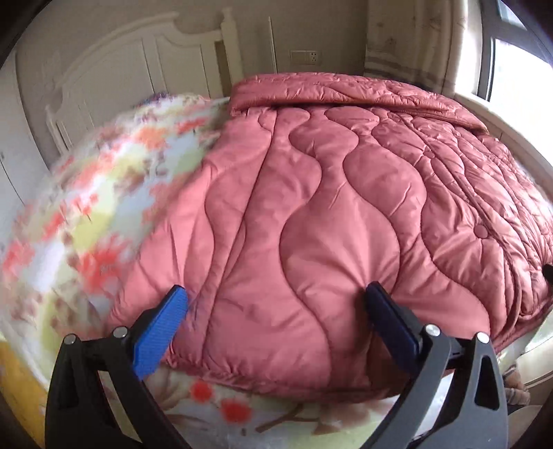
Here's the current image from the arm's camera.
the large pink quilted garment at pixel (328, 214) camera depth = 5.2 inches
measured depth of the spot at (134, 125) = 12.5 inches
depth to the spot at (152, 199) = 7.9 inches
